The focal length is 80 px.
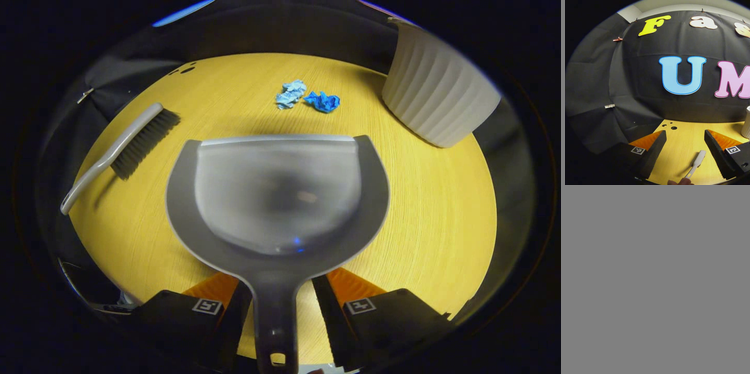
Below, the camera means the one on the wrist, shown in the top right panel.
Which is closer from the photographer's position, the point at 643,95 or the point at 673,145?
the point at 673,145

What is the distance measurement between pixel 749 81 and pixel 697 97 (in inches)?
18.57

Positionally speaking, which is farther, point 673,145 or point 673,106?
point 673,106

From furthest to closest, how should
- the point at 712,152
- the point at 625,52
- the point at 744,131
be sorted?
the point at 625,52 → the point at 744,131 → the point at 712,152

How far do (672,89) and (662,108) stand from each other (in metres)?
0.217

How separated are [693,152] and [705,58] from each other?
70.0 cm

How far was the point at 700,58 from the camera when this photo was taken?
17.54 inches

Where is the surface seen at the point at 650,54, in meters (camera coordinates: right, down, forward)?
(-0.076, -0.320, 0.564)

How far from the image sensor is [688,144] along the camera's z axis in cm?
40.9

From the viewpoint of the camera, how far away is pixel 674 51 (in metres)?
0.495

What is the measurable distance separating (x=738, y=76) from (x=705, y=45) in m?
0.354

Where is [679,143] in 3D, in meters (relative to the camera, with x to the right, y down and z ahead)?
(0.119, 0.385, 0.439)

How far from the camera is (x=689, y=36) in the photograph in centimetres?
42.4

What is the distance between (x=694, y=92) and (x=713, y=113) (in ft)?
0.903

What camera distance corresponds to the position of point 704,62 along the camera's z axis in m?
0.443

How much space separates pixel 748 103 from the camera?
0.360 metres

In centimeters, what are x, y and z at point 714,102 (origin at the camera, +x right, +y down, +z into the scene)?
(42.2, 9.0, 50.2)

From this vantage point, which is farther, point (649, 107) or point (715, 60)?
point (649, 107)

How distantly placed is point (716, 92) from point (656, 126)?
2.270 ft

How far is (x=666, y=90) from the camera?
614 mm

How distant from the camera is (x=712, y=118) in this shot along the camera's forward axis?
21.58 inches

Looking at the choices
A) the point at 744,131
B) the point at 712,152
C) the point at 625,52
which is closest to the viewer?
the point at 712,152
